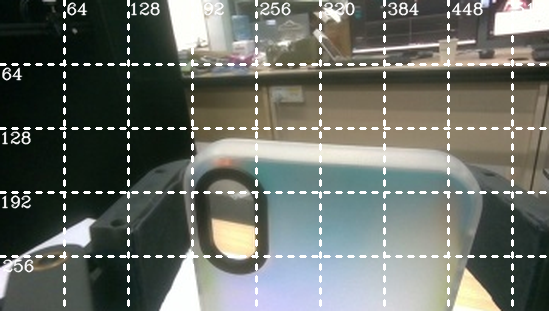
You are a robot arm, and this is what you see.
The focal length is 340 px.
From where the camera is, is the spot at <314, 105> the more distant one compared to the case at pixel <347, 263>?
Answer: Yep.
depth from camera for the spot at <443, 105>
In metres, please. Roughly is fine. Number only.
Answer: 1.4
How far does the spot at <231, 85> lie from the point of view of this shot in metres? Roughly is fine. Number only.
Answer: 1.6
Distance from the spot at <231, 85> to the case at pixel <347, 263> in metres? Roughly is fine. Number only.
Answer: 1.6
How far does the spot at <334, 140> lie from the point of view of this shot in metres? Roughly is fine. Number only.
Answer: 1.7
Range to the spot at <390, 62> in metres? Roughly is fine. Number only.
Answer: 1.5
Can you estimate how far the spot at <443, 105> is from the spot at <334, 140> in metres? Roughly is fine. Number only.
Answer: 0.5
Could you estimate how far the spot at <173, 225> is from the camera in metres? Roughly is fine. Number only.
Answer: 0.1
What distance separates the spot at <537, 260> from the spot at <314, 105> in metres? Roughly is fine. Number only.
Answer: 1.6
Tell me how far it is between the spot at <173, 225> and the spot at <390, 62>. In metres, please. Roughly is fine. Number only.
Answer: 1.6
